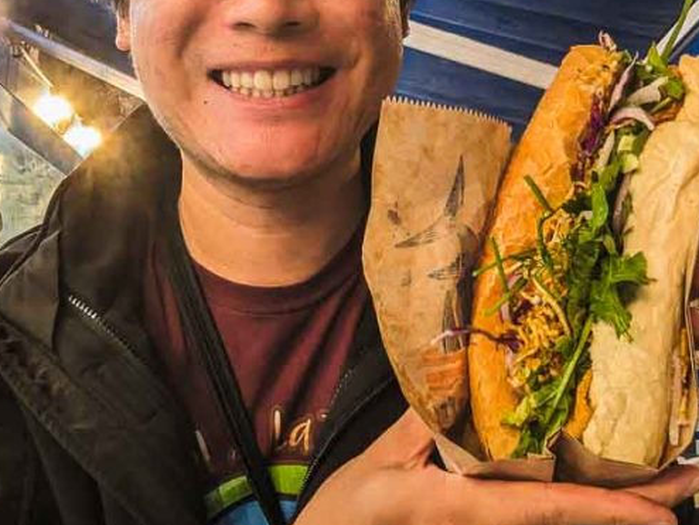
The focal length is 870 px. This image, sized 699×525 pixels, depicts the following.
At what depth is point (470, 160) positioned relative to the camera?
1.21 meters

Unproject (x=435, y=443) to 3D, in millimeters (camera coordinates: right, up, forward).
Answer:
(101, -208, 1033)

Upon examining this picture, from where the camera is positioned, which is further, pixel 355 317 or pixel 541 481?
pixel 355 317

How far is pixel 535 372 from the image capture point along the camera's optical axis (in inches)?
48.3

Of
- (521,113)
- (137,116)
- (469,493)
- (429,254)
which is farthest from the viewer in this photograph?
(521,113)

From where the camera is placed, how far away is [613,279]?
46.6 inches

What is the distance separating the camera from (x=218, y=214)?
1.33m

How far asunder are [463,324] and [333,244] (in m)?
0.27

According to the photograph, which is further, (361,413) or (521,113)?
(521,113)

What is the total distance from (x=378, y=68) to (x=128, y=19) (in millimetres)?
439

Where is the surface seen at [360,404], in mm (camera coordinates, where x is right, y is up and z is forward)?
(16, -191, 1212)

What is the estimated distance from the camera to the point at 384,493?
96 cm

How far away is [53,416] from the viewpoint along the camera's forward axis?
3.90 feet

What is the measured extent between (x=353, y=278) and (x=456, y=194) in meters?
0.24

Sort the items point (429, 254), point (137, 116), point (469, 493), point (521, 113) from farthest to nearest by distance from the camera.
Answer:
point (521, 113) > point (137, 116) > point (429, 254) > point (469, 493)

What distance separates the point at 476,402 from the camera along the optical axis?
1.18 meters

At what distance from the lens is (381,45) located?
120cm

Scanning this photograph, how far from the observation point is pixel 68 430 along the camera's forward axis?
118 centimetres

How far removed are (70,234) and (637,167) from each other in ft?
2.80

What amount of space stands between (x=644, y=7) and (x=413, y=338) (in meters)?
2.33

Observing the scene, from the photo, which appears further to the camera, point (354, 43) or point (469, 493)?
point (354, 43)

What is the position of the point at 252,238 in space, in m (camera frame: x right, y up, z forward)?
(-0.14, 0.04, 1.32)

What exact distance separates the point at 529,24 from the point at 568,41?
17cm
